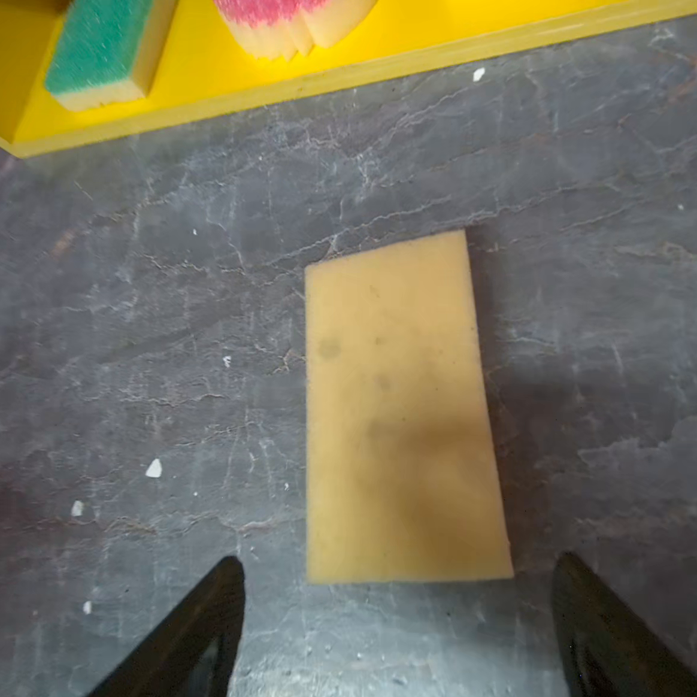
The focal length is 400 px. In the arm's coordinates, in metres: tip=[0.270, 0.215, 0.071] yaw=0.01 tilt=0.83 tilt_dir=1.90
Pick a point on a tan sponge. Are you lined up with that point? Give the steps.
Tan sponge: pixel (400, 411)
Going straight down, the gripper lands at: (428, 553)
Gap right in the picture ≈ -0.009 m
Gap up in the picture ≈ 0.043 m
Picture right, in the arm's axes = (cos(yaw), sin(yaw)) = (cos(0.01), sin(0.01)) = (1.000, 0.010)
Picture up, in the arm's axes = (-sin(yaw), cos(yaw)) = (-0.010, 1.000)
Move = gap right * picture right + gap up * picture up = -0.009 * (1.000, 0.010) + 0.043 * (-0.010, 1.000) = (-0.009, 0.043) m
New position = tip + move = (0.270, 0.215) + (-0.009, 0.043) = (0.261, 0.258) m
Distance to move = sqrt((-0.009)^2 + 0.043^2) = 0.044 m
Lined up (within 0.02 m)? 0.044 >= 0.02, so no
